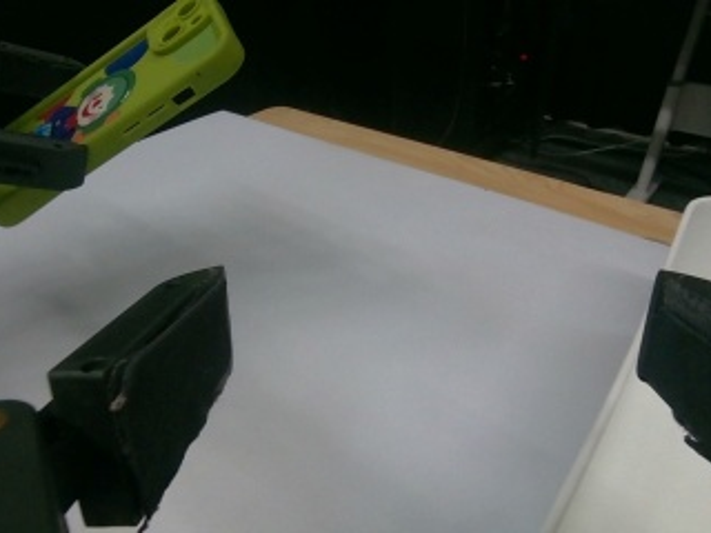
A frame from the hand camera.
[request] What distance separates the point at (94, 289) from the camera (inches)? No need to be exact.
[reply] Estimated at 15 in.
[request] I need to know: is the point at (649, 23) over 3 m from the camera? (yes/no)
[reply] no
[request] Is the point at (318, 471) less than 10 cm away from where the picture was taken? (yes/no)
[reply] no
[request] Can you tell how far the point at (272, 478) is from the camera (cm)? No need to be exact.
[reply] The depth is 24 cm.
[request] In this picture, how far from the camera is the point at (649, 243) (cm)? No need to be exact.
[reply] I'd estimate 37 cm.
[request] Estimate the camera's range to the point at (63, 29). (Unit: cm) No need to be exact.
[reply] Depth: 102 cm.
